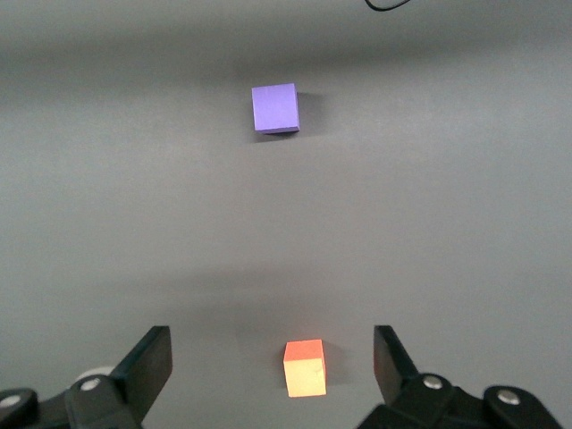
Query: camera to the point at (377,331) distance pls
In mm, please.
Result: 149 millimetres from the camera.
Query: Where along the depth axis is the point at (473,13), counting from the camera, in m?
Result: About 0.505 metres.
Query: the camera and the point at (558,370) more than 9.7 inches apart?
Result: yes
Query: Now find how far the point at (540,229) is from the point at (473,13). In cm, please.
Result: Straight line: 34.4 centimetres.
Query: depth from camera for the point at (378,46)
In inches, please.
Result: Roughly 20.6 inches from the viewpoint.
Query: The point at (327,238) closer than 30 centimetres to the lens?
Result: no
